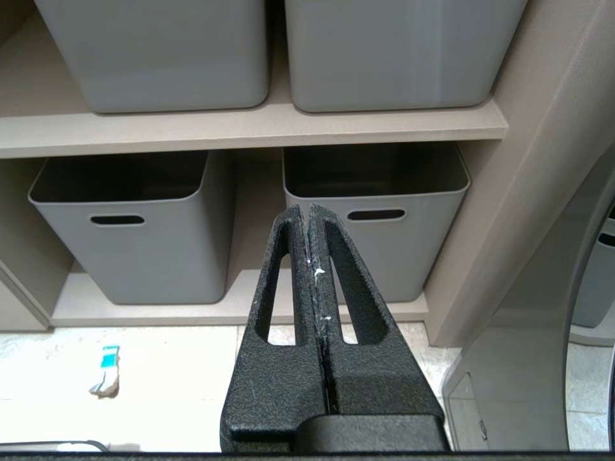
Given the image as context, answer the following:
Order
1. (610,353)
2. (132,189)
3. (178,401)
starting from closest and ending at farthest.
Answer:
(610,353), (178,401), (132,189)

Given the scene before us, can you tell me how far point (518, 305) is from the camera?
1.578 feet

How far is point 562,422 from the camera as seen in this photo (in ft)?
1.322

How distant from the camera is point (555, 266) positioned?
417mm

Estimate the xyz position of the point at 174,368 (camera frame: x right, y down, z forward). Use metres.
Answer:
(-0.247, 0.255, 0.747)

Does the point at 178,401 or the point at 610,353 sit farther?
the point at 178,401

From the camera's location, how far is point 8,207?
64.0 centimetres

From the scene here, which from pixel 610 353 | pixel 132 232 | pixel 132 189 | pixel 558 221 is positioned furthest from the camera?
pixel 132 189

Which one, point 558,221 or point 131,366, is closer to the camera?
point 558,221

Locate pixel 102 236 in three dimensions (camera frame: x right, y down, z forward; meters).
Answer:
(-0.315, 0.009, 0.612)

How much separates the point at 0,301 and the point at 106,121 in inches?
16.98

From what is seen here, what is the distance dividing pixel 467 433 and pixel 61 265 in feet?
2.582

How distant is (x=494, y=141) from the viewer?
1.706 ft

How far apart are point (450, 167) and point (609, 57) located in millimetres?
271

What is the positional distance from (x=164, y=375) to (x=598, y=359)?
2.123 ft

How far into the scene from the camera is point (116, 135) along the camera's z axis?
483mm

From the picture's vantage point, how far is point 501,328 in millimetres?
521

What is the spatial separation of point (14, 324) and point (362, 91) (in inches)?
29.73

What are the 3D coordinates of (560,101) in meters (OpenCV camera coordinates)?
(0.236, -0.122, 0.409)

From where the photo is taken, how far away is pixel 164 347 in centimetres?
77.4

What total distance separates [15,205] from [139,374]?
0.366 metres

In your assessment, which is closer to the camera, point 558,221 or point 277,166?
point 558,221

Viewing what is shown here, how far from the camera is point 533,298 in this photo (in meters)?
0.453
